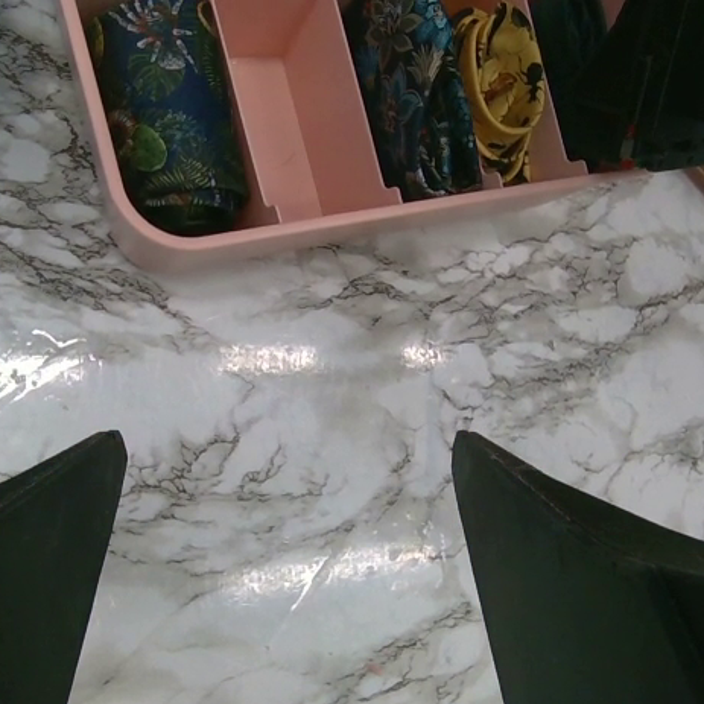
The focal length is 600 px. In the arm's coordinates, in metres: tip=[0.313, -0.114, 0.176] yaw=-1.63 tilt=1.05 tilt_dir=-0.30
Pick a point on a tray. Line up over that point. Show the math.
Tray: at (321, 230)
Going straight down, the gripper lands at: (174, 448)
Gap right in the image ≈ 0.042 m
Gap up in the image ≈ 0.088 m
Image right, in the arm's axes = (cos(yaw), sin(yaw)) = (cos(-1.63), sin(-1.63)) = (-0.059, -0.998)
Image up, in the arm's axes = (-sin(yaw), cos(yaw)) = (0.998, -0.059)
Move = gap right * image right + gap up * image up = 0.042 * (-0.059, -0.998) + 0.088 * (0.998, -0.059) = (0.085, -0.047) m
New position = tip + move = (0.313, -0.114) + (0.085, -0.047) = (0.398, -0.161) m
Length of the move = sqrt(0.085^2 + (-0.047)^2) = 0.097 m
Lined up before the move (within 0.02 m)? 0.097 >= 0.02, so no
